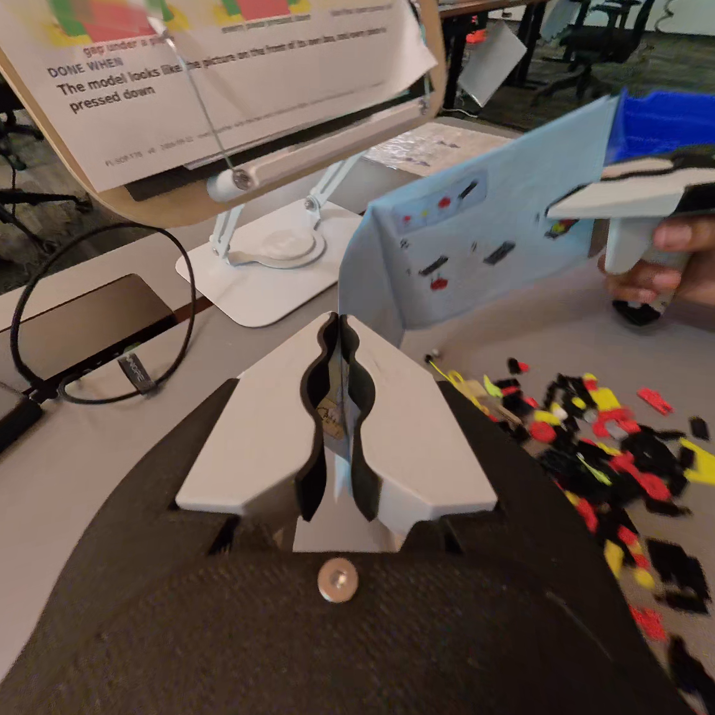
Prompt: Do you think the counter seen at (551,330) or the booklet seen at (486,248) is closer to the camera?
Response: the booklet

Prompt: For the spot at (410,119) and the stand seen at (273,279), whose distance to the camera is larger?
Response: the stand seen at (273,279)

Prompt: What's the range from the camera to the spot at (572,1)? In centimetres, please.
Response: 321.2 centimetres

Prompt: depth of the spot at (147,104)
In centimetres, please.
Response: 17.1 centimetres

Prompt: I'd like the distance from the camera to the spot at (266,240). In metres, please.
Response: 0.387 metres

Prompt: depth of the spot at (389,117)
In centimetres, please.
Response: 26.7 centimetres

